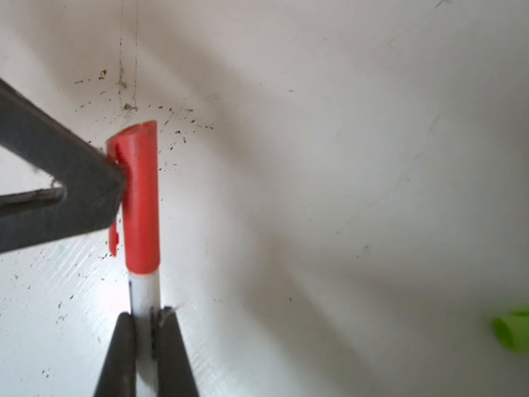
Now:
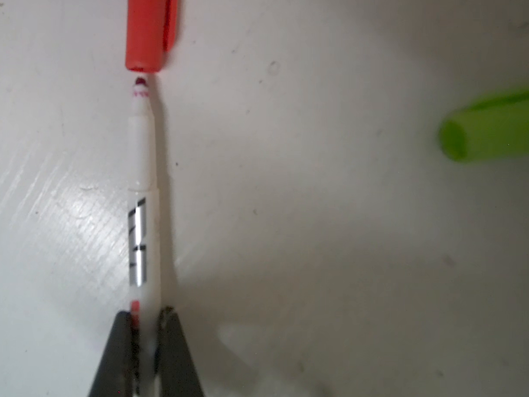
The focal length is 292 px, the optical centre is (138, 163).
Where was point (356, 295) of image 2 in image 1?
out of view
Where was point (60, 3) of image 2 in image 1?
[218, 174]
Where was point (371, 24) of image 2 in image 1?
[436, 238]
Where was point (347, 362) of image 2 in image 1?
out of view
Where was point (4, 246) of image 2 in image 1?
hidden
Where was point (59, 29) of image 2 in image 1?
[214, 189]
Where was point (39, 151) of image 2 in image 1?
[186, 264]
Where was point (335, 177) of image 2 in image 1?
[413, 337]
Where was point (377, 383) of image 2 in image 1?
out of view
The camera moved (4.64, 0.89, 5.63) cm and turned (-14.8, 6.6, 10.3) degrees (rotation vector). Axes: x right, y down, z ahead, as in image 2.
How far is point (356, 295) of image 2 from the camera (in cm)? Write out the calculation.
Same point in image 1: out of view, so can't triangulate
Estimated depth: about 8.2 cm
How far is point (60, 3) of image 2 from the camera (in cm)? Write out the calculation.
Same point in image 1: (218, 174)
Lens distortion: small, but non-square pixels can throw off triangulation
Estimated depth: about 9.5 cm
